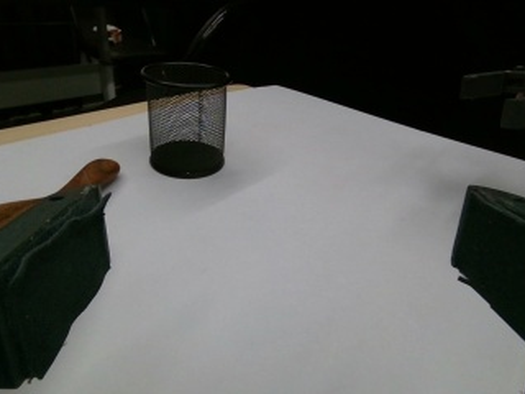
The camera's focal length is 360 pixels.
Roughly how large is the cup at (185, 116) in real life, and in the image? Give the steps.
Real span ≈ 12.8 cm
Edge pixels: (185, 63), (185, 178)
Apparent span = 178 - 63 = 115 px
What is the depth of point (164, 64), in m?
0.377
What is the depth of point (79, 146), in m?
0.411
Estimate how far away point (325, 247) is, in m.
0.302
